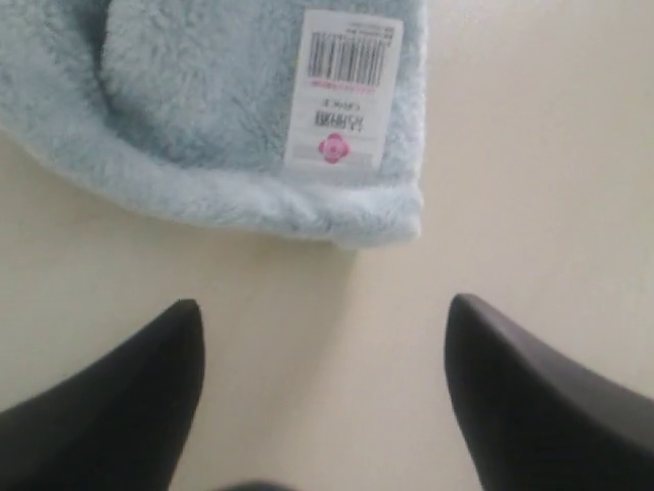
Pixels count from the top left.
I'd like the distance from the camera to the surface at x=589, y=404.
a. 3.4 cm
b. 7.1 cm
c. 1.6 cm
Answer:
b.
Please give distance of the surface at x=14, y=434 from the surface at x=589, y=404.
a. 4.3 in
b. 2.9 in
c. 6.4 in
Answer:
b.
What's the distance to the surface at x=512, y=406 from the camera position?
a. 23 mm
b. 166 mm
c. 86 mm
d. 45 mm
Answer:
c.
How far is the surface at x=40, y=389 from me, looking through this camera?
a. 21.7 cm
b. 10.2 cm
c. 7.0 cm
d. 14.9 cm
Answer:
d.
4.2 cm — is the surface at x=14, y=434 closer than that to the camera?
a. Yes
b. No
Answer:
b.
